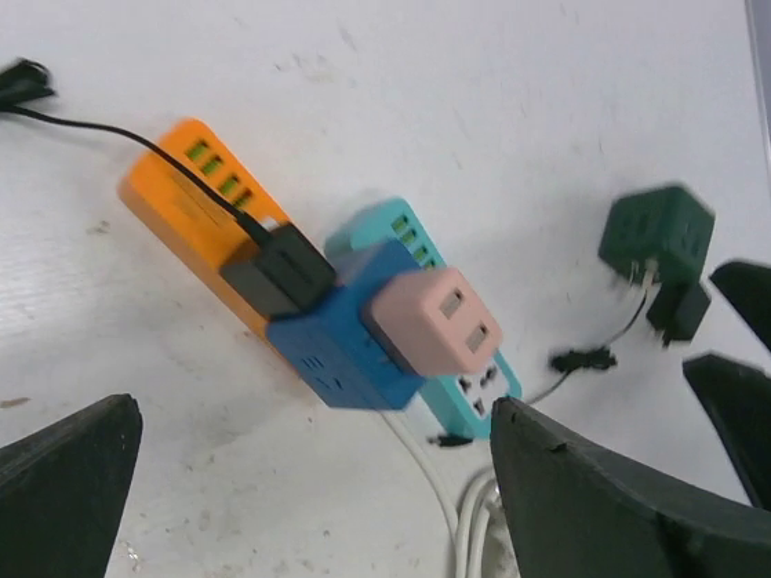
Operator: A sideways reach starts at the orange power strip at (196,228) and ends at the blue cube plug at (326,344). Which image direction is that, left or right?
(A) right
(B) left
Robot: A
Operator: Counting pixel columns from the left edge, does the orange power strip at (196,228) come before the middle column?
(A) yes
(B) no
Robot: A
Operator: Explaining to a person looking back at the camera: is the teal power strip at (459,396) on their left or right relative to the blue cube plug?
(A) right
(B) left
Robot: B
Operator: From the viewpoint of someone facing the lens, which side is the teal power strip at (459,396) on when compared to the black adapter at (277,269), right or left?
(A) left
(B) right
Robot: A
